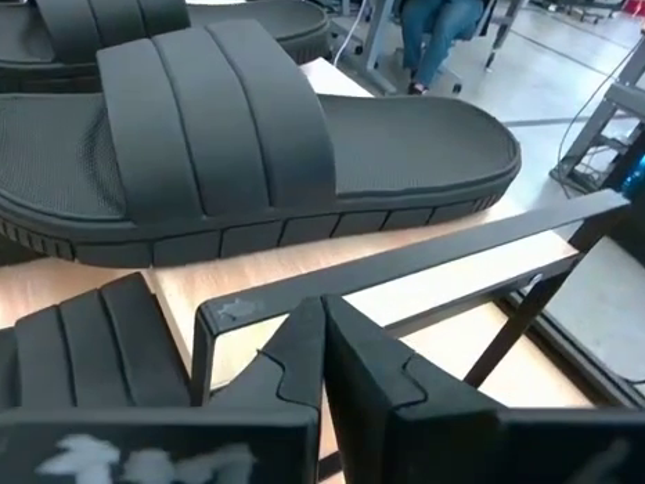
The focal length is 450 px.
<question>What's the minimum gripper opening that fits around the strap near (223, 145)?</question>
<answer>0.069 meters.</answer>
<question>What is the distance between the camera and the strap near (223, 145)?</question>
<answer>0.145 meters.</answer>
